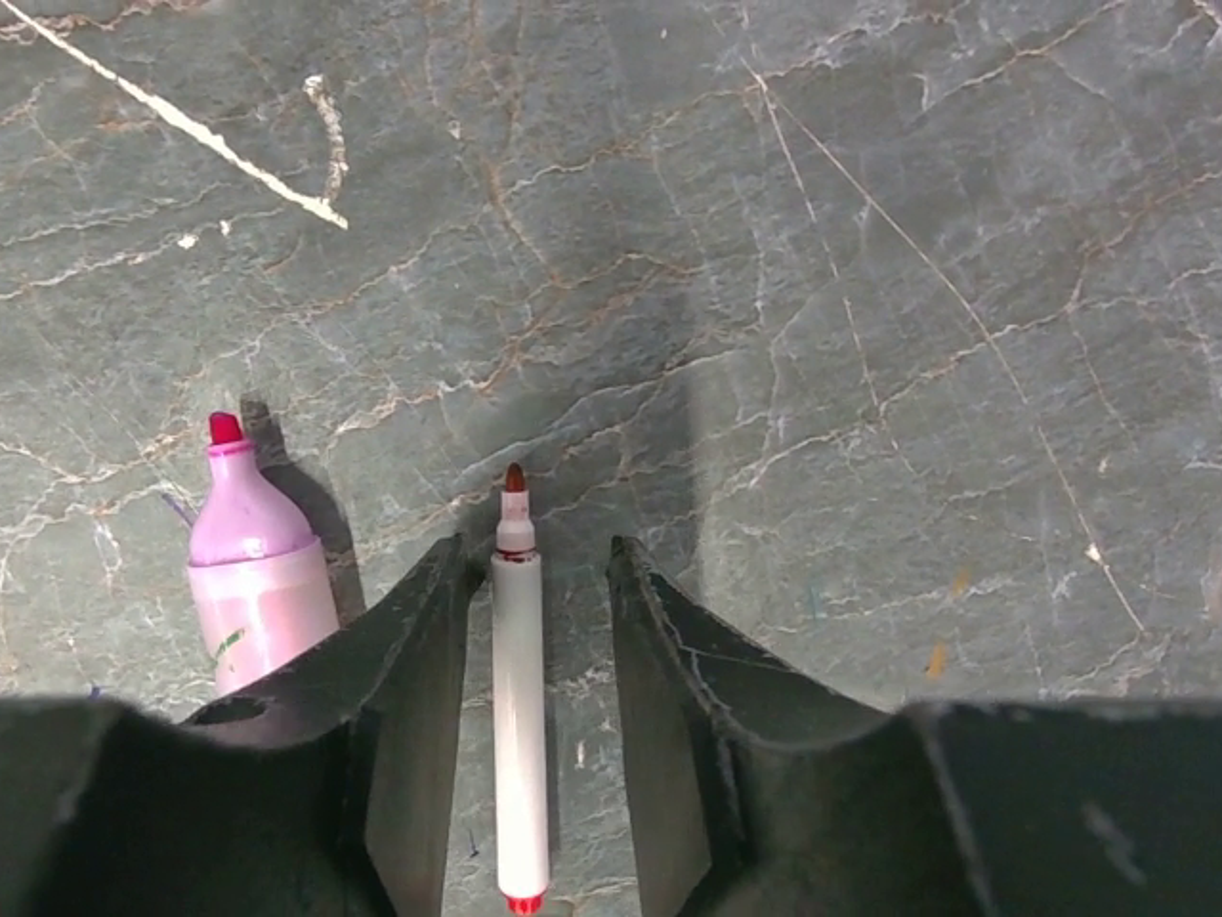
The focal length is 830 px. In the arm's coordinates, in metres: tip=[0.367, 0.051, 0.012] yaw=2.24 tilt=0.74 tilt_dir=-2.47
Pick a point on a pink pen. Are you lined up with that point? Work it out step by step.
Pink pen: pixel (256, 568)
Going straight down, the gripper lands at: (539, 554)
Error right in the image ≈ -0.047 m
Error up in the image ≈ 0.000 m
Image right, in the arm's axes = (cos(yaw), sin(yaw)) = (cos(2.24), sin(2.24)) = (-0.620, 0.784)
Image up, in the arm's axes = (-sin(yaw), cos(yaw)) = (-0.784, -0.620)
Move = error right * image right + error up * image up = -0.047 * (-0.620, 0.784) + 0.000 * (-0.784, -0.620) = (0.029, -0.037) m
Target = tip + move = (0.367, 0.051) + (0.029, -0.037) = (0.396, 0.014) m
Length of the move = sqrt(0.029^2 + (-0.037)^2) = 0.047 m
Lined up (within 0.02 m)? 0.047 >= 0.02, so no
